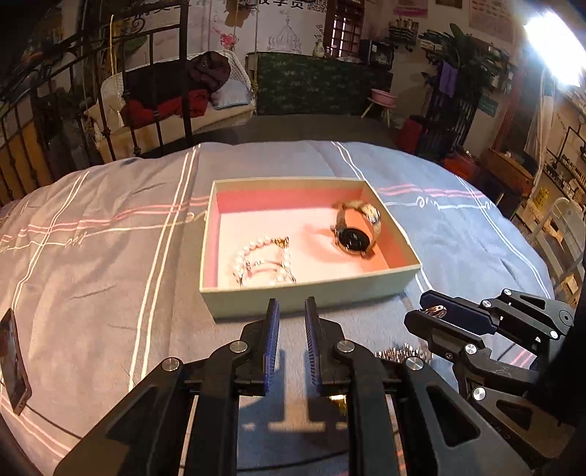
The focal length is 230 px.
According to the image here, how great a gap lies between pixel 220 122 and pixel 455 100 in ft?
6.47

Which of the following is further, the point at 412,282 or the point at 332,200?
the point at 332,200

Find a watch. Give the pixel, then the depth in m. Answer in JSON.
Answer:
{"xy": [357, 229], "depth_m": 0.275}

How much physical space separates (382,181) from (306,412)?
1.239 feet

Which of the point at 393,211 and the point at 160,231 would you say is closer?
the point at 160,231

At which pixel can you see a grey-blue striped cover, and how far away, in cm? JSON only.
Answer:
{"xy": [110, 256], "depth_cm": 22.8}

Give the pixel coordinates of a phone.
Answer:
[13, 361]

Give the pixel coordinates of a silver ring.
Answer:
(436, 311)

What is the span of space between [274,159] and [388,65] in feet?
10.74

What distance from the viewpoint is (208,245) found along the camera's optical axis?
0.20 meters

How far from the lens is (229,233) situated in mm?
260

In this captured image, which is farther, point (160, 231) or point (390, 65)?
point (390, 65)

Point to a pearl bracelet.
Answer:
(262, 261)

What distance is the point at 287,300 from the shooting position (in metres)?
0.18

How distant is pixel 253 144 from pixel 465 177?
6.899ft

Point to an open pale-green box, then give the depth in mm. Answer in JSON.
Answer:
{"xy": [308, 289], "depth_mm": 175}

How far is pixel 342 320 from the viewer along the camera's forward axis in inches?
7.82

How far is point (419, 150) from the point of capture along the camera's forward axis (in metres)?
1.66

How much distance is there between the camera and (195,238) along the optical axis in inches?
10.10

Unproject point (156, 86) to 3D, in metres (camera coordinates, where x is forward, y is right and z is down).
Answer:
(0.971, -0.875, -1.030)

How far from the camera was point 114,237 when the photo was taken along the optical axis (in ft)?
0.82

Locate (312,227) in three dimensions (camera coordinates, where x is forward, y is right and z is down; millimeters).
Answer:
(280, 25, -24)

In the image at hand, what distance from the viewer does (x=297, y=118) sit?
7.118 feet
